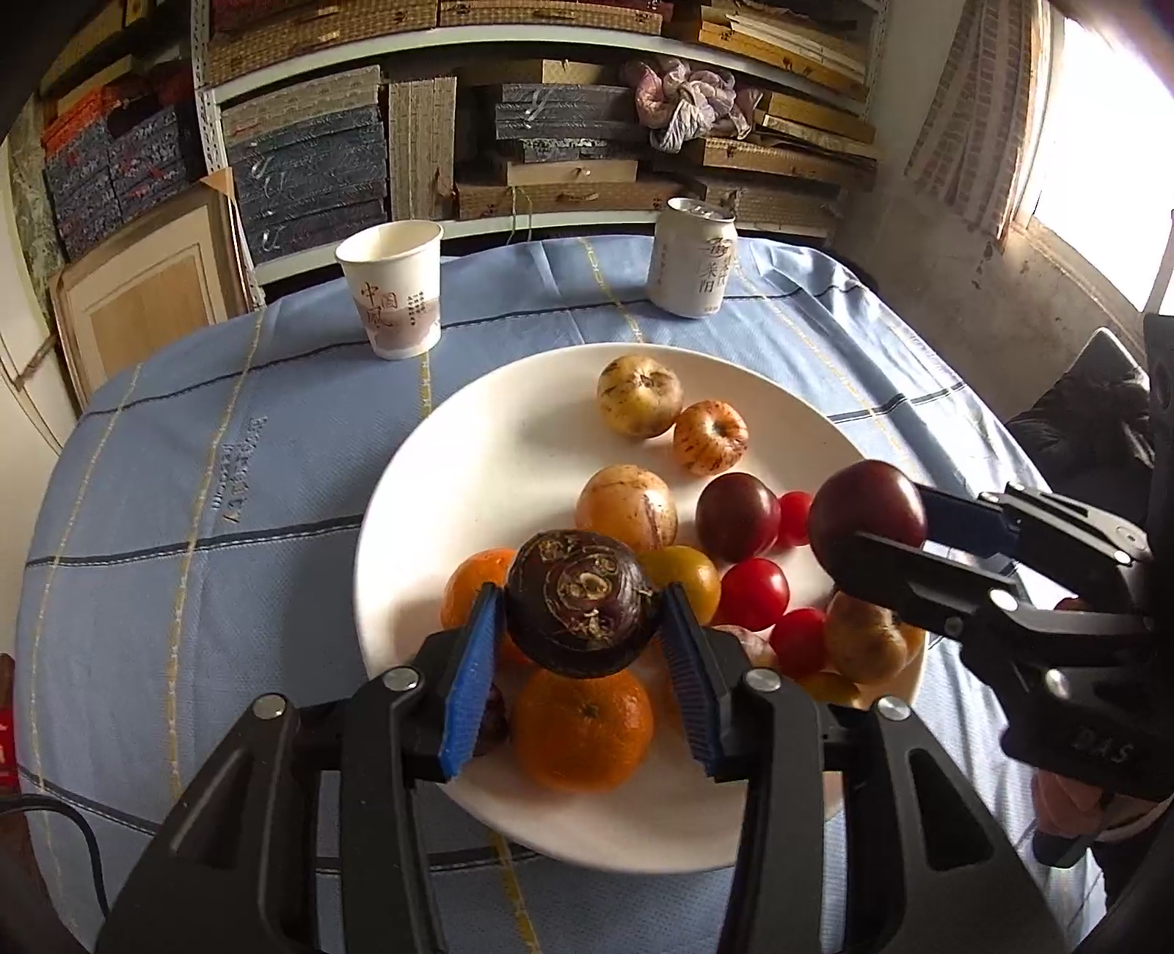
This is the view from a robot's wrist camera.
Give me the width of the dark mangosteen, please. Give it in mm.
=> Something like 39 mm.
Which lies at the greater depth: the white plate or the dark mangosteen?
=> The white plate lies farther out.
